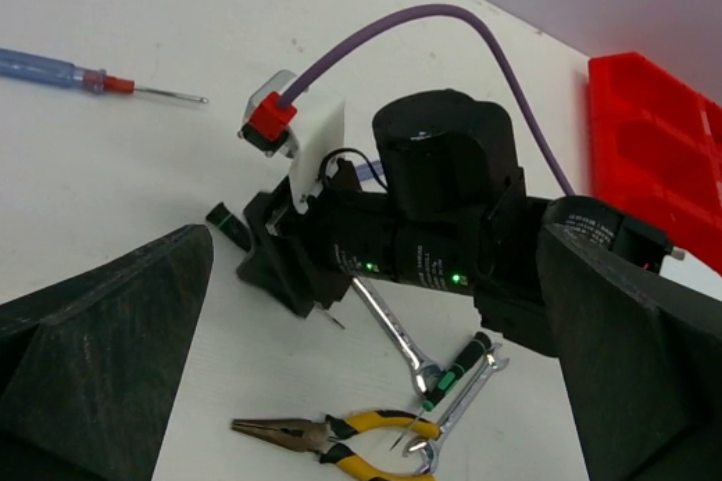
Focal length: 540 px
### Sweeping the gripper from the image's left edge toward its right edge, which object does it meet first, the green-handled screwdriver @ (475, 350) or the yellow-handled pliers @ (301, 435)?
The yellow-handled pliers

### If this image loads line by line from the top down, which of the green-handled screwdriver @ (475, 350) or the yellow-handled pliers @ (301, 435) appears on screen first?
The green-handled screwdriver

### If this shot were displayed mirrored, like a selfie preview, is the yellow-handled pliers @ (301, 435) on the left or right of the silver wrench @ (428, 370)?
Right

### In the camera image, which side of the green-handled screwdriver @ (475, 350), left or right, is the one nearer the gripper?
Left

